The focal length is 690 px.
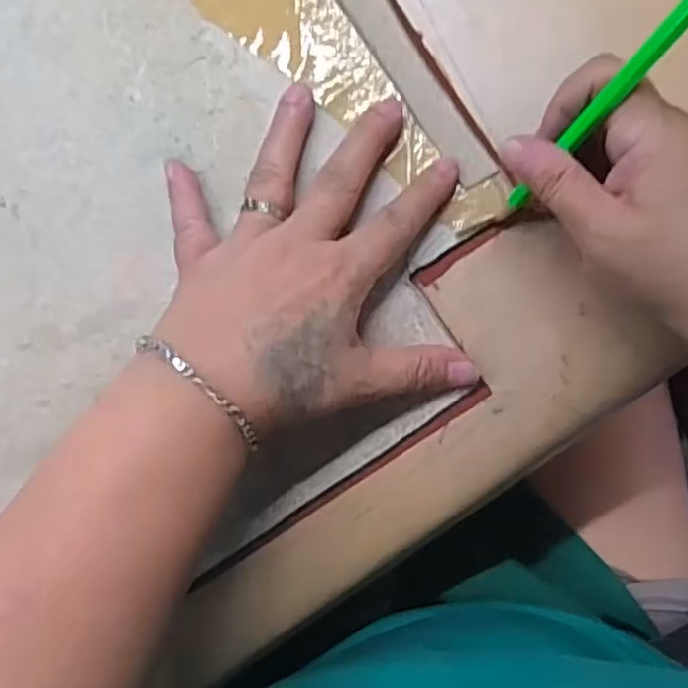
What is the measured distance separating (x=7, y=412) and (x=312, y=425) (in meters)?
0.12

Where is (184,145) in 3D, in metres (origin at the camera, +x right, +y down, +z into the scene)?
(-0.064, -0.083, 0.315)

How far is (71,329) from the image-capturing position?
0.31 metres

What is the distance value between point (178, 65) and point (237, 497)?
0.604ft

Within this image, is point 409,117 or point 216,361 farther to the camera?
point 409,117

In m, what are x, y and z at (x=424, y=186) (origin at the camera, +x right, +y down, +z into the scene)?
(0.036, -0.066, 0.294)

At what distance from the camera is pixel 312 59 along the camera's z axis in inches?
12.34

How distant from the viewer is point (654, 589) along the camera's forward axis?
0.38m

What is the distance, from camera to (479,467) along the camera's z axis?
294 millimetres

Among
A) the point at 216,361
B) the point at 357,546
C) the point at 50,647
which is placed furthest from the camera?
the point at 357,546

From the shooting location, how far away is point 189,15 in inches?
12.48

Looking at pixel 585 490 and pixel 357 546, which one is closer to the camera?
pixel 357 546

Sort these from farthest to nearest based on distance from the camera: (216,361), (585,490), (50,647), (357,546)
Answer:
(585,490)
(357,546)
(216,361)
(50,647)

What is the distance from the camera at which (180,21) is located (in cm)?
31.7

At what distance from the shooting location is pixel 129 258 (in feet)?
1.03

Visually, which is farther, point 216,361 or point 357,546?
point 357,546

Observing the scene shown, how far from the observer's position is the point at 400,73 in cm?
30.7

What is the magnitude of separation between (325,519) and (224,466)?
0.07m

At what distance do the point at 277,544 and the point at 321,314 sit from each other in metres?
0.10

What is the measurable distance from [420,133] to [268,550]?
19.1cm

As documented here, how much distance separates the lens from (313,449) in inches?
11.98

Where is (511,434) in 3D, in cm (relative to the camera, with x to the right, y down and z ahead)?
(7.4, 4.0, 29.3)

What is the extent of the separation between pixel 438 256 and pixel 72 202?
6.10 inches
